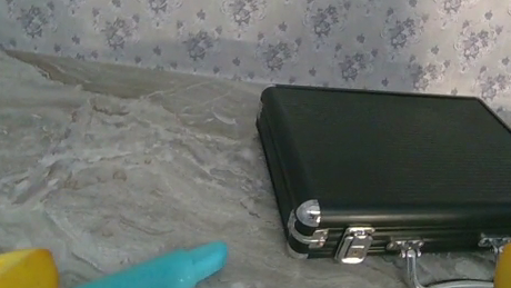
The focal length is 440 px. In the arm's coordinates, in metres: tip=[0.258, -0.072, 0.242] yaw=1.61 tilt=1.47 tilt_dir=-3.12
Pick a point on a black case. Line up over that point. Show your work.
Black case: pixel (418, 162)
Spot straight below the gripper: below the image
Error right in the image ~ 0.175 m
Error up in the image ~ 0.275 m
Image right, in the arm's axes = (cos(yaw), sin(yaw)) = (cos(1.61), sin(1.61)) = (-0.039, 0.999)
Image up, in the arm's axes = (-sin(yaw), cos(yaw)) = (-0.999, -0.039)
Move = error right * image right + error up * image up = 0.175 * (-0.039, 0.999) + 0.275 * (-0.999, -0.039) = (-0.282, 0.164) m
New position = tip + move = (0.258, -0.072) + (-0.282, 0.164) = (-0.024, 0.092) m
Length of the move = sqrt((-0.282)**2 + 0.164**2) = 0.326 m
Lined up to begin with (within 0.02 m)? 0.326 >= 0.02, so no
